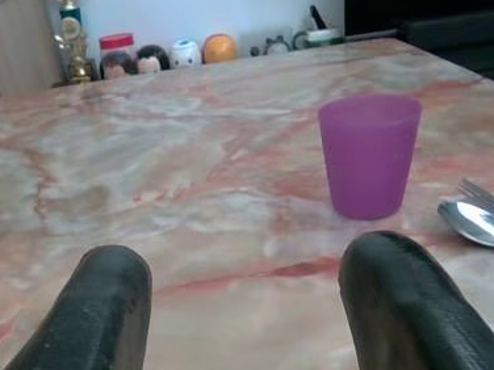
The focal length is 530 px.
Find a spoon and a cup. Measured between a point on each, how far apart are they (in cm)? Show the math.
Spoon: pixel (473, 222), depth ~ 35.8 cm
Cup: pixel (368, 130), depth ~ 36.8 cm
Offset in the image plane ~ 9.4 cm
Depth offset = 36.8 - 35.8 = 1.0 cm
Straight-line distance = sqrt(offset in the image plane**2 + depth offset**2) = sqrt(9.4**2 + 1.0**2) = 9.5 cm
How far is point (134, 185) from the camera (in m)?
0.543
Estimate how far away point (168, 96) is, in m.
0.838
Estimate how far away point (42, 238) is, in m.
0.468
